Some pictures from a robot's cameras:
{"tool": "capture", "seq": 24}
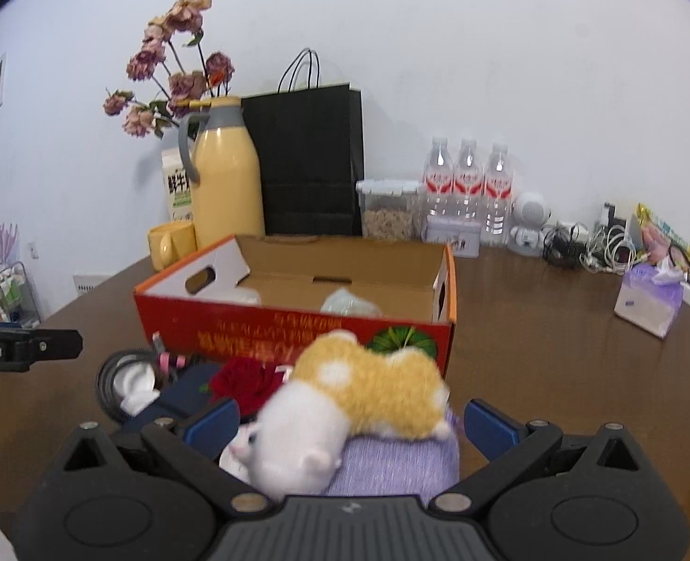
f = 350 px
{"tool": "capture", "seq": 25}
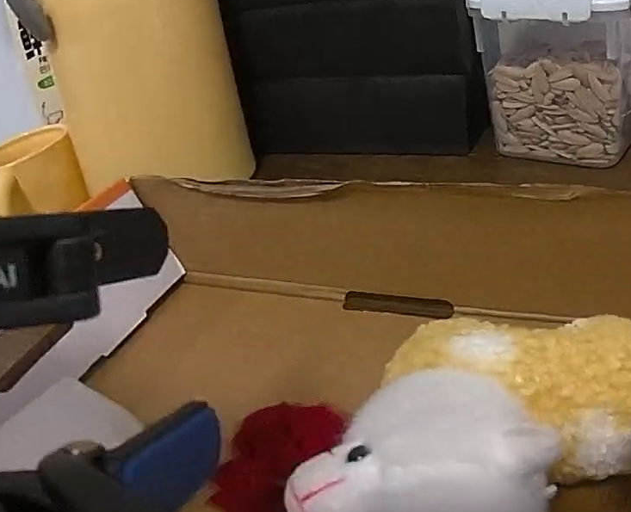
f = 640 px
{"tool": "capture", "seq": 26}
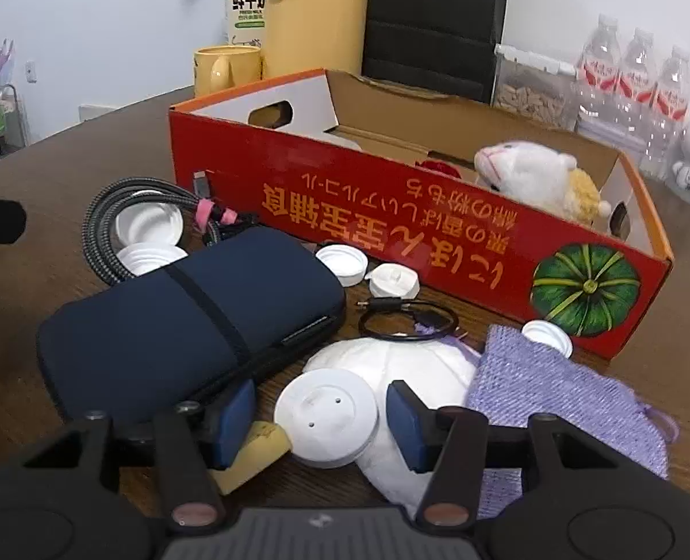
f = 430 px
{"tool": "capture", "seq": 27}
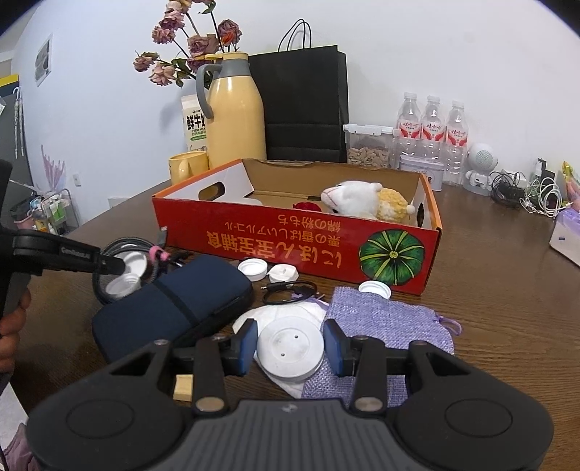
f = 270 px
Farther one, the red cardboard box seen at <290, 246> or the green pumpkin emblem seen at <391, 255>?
The red cardboard box
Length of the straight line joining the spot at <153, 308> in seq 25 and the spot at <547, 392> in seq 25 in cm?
25.5 cm
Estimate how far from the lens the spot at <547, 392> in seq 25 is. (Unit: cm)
17.7 cm
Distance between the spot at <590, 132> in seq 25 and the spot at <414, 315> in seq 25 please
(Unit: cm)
20.2 cm
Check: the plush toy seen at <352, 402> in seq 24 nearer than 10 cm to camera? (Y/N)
N
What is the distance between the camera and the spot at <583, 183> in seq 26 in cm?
28.8 cm
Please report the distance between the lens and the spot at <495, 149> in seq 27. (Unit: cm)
51.8 cm
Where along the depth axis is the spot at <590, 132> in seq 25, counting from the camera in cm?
40.6 cm
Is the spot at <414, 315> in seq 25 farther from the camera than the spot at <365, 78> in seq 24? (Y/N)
N
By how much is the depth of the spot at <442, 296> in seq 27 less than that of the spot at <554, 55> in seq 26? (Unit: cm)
32.5 cm
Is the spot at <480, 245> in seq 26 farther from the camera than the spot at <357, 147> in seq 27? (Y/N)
N
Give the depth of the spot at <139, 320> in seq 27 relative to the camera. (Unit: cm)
17.0 cm
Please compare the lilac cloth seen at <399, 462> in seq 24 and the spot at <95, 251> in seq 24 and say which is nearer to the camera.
The lilac cloth seen at <399, 462> in seq 24
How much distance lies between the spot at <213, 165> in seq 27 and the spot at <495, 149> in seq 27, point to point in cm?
73.1 cm
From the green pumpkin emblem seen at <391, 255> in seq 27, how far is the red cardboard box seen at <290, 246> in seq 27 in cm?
9.7 cm
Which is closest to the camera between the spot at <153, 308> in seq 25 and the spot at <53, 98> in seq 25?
The spot at <153, 308> in seq 25
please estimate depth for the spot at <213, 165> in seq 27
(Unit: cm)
57.8 cm
